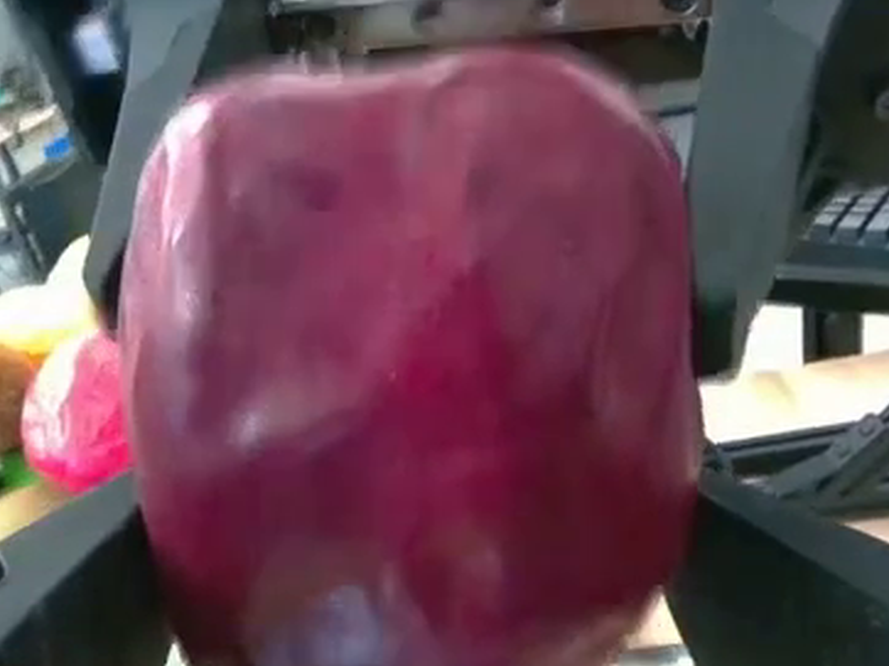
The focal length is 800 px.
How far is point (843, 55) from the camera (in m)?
0.112
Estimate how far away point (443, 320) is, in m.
0.064
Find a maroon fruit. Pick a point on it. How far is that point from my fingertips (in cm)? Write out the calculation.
Where the fingertips would meet: at (424, 485), depth ≈ 11.0 cm
Maroon fruit: at (418, 436), depth ≈ 6.4 cm
Ahead = object depth − fingertip depth = 6.4 − 11.0 = -4.6 cm
Right of the fingertips ≈ -0.5 cm
Down from the fingertips ≈ -1.2 cm
Total distance = √(ahead² + right² + down²) = √((-4.6)² + (-0.5)² + (-1.2)²) = 4.8 cm
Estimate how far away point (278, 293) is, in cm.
6.6
